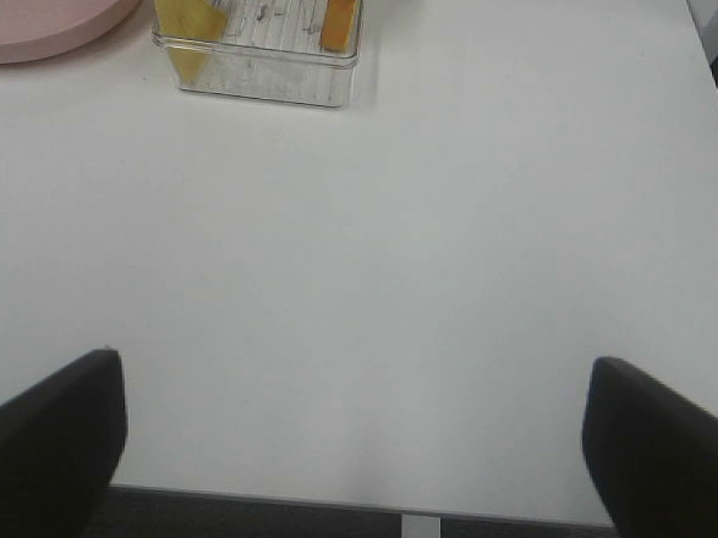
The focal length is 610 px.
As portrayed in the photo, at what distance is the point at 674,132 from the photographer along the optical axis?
17.27 inches

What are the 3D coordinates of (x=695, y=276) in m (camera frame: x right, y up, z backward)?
(0.208, -0.005, -0.382)

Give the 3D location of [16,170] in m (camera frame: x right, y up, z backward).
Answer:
(-0.211, 0.061, -0.379)

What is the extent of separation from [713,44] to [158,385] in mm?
529

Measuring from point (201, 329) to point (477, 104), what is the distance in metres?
0.249

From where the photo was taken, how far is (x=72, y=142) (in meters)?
0.392

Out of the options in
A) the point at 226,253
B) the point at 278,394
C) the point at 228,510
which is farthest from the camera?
the point at 226,253

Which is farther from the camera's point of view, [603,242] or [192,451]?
[603,242]

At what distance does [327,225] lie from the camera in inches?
14.91

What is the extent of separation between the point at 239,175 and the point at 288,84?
0.073m

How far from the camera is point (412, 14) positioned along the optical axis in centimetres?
47.7

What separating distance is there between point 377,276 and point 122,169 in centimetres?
17.5

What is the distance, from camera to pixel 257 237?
0.370m

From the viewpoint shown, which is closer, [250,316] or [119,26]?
[250,316]

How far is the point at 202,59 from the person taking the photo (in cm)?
39.2

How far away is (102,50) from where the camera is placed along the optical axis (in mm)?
432

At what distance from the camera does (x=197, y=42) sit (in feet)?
1.247

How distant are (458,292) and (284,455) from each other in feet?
0.441

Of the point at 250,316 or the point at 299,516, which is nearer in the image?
the point at 299,516

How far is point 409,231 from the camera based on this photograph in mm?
381

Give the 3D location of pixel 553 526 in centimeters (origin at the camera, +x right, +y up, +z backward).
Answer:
(9.5, -12.6, -30.9)

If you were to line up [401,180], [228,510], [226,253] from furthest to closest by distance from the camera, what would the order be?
[401,180], [226,253], [228,510]

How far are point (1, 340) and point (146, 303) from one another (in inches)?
2.90
